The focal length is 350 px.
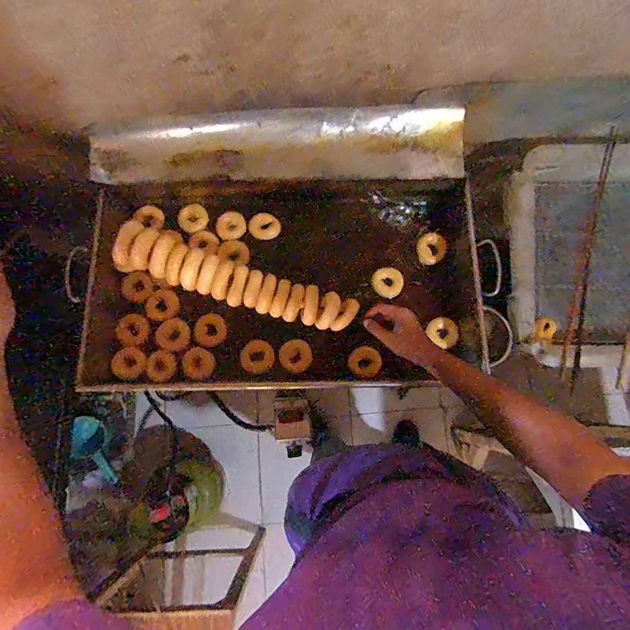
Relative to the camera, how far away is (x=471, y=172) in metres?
0.82

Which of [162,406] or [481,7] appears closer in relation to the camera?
[481,7]

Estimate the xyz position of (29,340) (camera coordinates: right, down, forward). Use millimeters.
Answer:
(-576, 52, 715)

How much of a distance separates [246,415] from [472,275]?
68.1 cm

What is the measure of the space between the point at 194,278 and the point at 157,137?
38.6 centimetres

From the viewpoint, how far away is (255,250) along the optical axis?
92.2cm

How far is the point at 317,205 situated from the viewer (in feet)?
2.97

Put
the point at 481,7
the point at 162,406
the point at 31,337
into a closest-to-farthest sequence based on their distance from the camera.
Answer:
the point at 481,7
the point at 31,337
the point at 162,406

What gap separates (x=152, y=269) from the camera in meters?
0.62

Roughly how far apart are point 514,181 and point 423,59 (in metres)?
0.33

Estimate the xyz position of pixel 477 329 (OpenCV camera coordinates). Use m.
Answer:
(0.380, 0.034, 0.829)

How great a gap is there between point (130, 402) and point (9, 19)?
116.2 cm

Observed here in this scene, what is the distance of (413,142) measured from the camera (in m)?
0.82

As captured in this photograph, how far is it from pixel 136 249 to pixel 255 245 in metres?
0.35

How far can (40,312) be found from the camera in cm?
74.3

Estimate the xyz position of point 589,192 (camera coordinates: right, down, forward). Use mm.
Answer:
(603, -269, 781)

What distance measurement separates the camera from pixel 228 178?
2.861 feet

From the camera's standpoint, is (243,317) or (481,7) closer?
(481,7)

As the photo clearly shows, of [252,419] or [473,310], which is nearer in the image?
[473,310]

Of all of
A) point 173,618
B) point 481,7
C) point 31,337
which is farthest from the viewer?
point 173,618

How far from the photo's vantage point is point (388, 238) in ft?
2.99

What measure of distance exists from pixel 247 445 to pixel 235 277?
3.565 feet

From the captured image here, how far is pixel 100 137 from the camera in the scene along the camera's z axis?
0.78 meters
